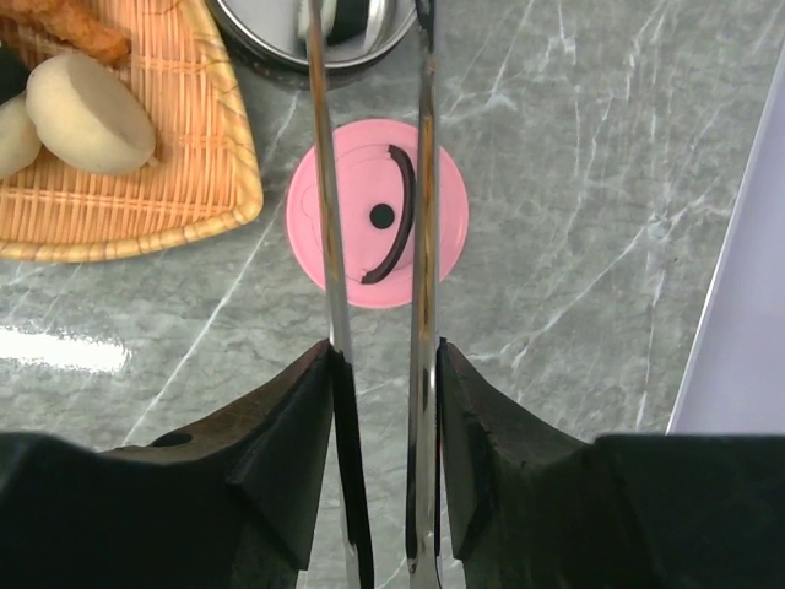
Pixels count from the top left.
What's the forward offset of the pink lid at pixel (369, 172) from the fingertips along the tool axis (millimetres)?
174 mm from the fingertips.
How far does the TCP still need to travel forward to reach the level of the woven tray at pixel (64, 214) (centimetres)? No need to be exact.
About 12 cm.
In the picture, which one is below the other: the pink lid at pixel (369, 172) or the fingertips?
The fingertips appear below the pink lid at pixel (369, 172) in the picture.
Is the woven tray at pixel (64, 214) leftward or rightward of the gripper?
Left, that's it.
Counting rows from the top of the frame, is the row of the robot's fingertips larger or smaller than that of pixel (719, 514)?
The row number is smaller for the robot's fingertips.
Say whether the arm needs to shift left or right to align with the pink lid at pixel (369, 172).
Left, I think.
